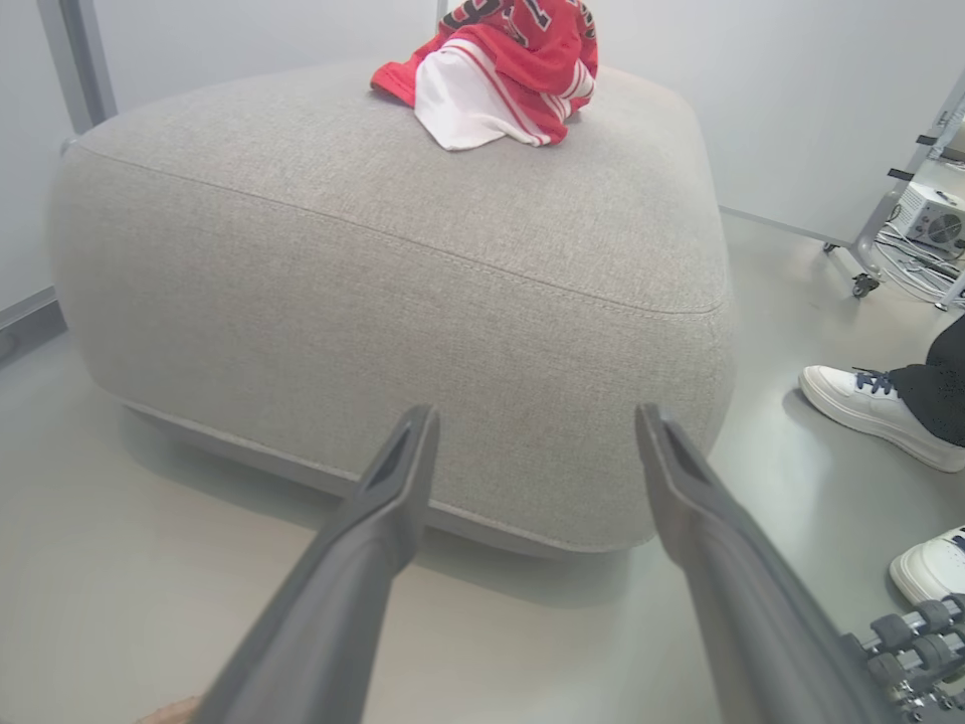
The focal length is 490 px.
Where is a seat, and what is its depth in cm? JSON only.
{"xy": [385, 293], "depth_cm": 32.6}
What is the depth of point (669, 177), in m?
0.47
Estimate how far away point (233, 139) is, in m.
0.35
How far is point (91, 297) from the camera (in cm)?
37.2
